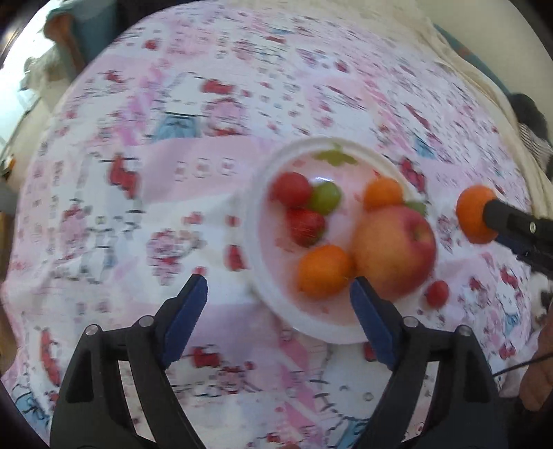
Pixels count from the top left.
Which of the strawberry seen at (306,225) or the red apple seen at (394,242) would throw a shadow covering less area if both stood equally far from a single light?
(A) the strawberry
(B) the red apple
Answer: (A)
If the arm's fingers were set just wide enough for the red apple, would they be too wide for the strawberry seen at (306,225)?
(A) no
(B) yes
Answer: (B)
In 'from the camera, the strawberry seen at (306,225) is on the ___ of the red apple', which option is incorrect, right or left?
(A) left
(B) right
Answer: (B)
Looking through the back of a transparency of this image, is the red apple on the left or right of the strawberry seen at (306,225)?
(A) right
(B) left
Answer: (B)
